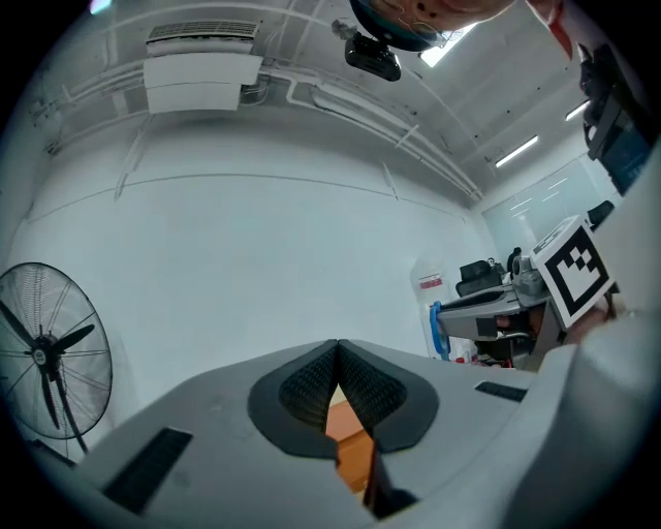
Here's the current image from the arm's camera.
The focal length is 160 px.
Does the point at (268, 299) appear deeper in the image than the point at (431, 294)? (yes/no)
No
Estimate how far from the lens the point at (431, 144) is. Roughly is fine. Reply in plain English.
The camera is separated from the point at (431, 144) by 147 centimeters.
Say which is nearer to the lens: the point at (196, 311) or the point at (256, 209). Reply in plain English.
For the point at (196, 311) versus the point at (256, 209), closer to the camera is the point at (196, 311).
How far away does the point at (402, 172) sit from the point where this was shot? Roughly is fine. Reply in plain English.
The camera's distance to the point at (402, 172) comes out to 198 centimeters.
How far into the scene is the point at (341, 316), counting from the camera? Roughly is fine. Reply in plain English.
From the lens, the point at (341, 316) is about 90 centimeters away.
Quick check: how far is the point at (431, 294) from the point at (196, 311)? Roughly is fine. Reply in plain English.
The Euclidean distance from the point at (431, 294) to the point at (196, 311) measures 155 centimeters.
